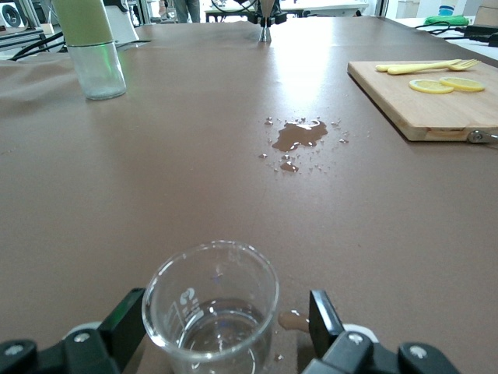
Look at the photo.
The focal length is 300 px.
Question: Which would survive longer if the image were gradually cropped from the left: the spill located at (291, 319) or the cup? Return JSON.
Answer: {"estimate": "the spill"}

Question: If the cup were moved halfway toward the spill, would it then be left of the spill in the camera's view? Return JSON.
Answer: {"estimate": "yes"}

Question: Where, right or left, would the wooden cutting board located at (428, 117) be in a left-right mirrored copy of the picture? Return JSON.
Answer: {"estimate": "left"}

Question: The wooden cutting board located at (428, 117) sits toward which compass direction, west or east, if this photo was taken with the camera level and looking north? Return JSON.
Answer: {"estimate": "east"}

